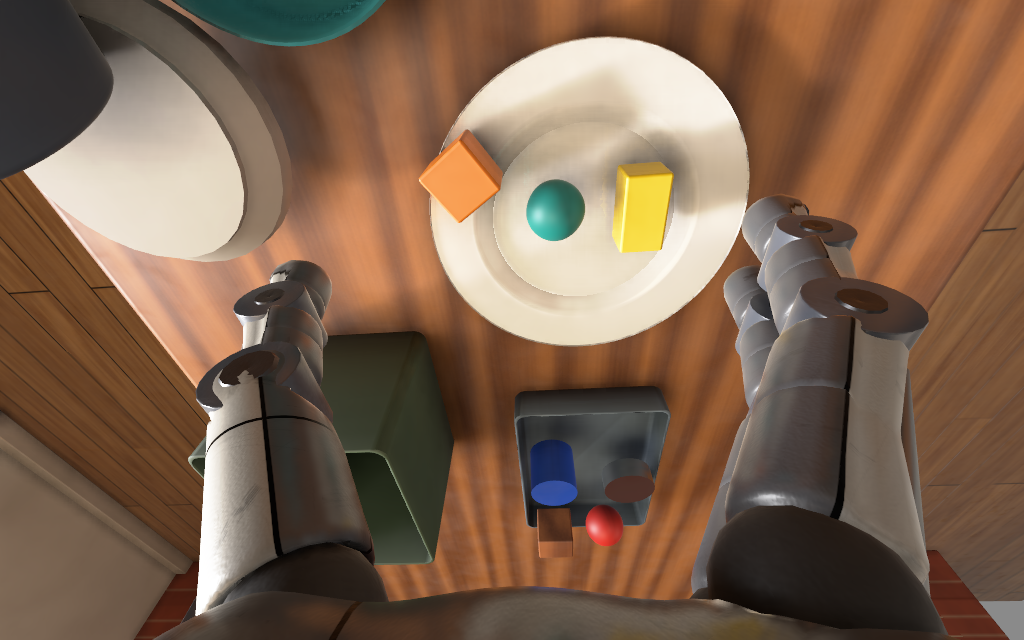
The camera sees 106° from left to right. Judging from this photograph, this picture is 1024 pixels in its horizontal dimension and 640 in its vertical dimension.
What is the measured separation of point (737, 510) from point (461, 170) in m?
0.211

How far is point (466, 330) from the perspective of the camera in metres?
0.355

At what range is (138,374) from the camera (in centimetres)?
141.5

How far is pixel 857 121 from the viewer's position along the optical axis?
0.817 ft

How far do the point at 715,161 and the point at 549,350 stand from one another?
0.201 meters

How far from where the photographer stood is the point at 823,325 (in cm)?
6.2

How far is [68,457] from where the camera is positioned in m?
1.734

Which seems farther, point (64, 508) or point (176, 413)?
point (64, 508)

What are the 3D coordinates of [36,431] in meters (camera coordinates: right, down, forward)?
(-2.005, 0.470, 1.627)

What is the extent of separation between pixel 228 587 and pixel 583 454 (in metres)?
0.445

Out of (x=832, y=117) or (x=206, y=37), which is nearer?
(x=206, y=37)

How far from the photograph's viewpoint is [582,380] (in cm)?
39.0

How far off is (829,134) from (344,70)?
1.031ft

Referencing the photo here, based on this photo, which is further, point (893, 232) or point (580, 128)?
point (893, 232)

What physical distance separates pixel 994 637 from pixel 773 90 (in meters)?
3.032

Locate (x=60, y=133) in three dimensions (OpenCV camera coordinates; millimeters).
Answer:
(-168, -69, 143)

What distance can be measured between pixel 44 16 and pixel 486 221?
0.210 metres

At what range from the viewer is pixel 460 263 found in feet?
0.971

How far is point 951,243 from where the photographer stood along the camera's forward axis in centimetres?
29.6

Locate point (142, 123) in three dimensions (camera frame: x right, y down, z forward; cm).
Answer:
(-18.5, -9.9, 19.4)

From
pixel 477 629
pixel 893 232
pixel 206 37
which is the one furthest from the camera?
pixel 893 232

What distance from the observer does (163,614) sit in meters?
2.131

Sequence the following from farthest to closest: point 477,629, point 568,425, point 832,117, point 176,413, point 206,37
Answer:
point 176,413 → point 568,425 → point 832,117 → point 206,37 → point 477,629
